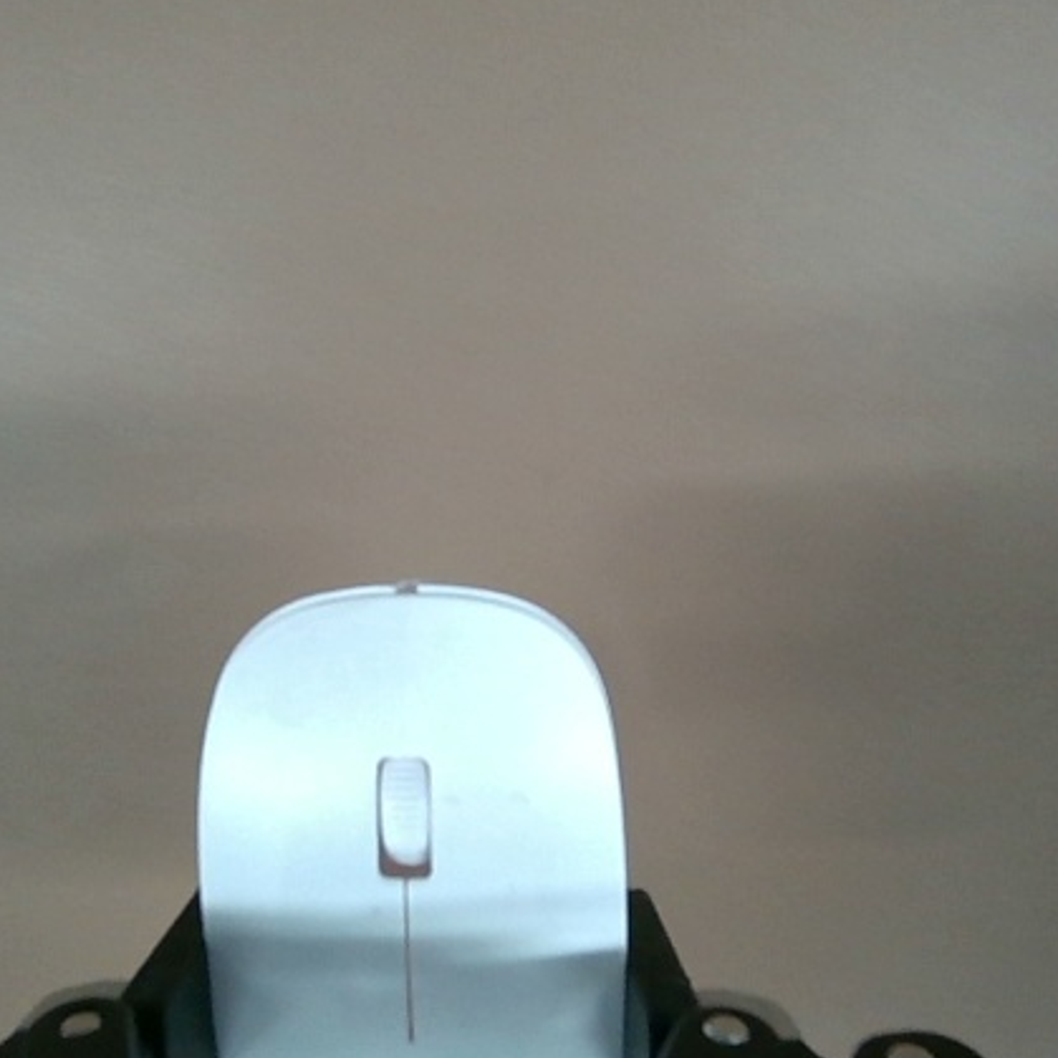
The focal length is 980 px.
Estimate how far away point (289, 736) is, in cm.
12.7
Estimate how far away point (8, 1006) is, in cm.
35.1
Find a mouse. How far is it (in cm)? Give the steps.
Pixel: (412, 854)
Endpoints: (200, 889), (624, 882)
Span in the image = sqrt((624 - 200)^2 + (889 - 882)^2) = 424 px
Actual span ≈ 5.6 cm
Depth = focal length * actual span / span in the image = 980 * 5.6 / 424 = 12.9 cm
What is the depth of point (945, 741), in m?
0.307
